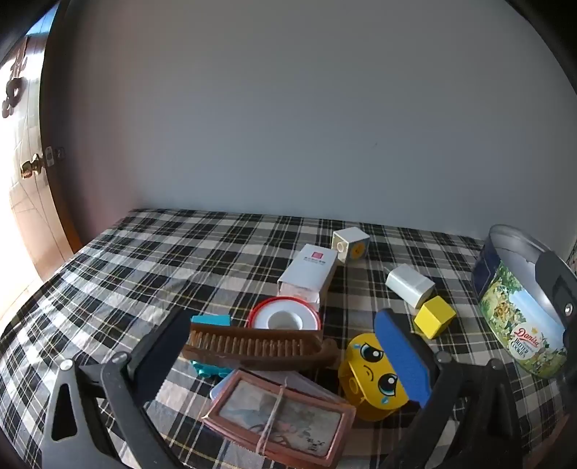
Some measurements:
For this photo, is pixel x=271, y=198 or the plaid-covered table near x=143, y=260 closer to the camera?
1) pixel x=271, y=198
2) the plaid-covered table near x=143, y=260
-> 2
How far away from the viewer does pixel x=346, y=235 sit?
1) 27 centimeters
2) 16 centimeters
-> 1
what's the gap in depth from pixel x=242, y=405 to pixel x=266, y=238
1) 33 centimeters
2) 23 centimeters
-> 2
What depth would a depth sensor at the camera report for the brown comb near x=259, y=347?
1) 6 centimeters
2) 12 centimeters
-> 2
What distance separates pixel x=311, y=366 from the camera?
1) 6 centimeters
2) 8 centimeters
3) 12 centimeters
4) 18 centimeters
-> 3
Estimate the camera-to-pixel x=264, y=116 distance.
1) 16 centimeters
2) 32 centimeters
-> 2
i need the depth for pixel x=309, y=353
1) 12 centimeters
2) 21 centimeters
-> 1
